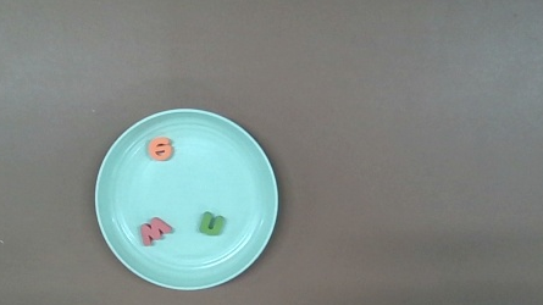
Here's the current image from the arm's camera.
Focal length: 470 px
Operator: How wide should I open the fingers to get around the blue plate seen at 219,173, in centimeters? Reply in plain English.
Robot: Edge to edge, the blue plate seen at 219,173 spans 19.8 centimetres.
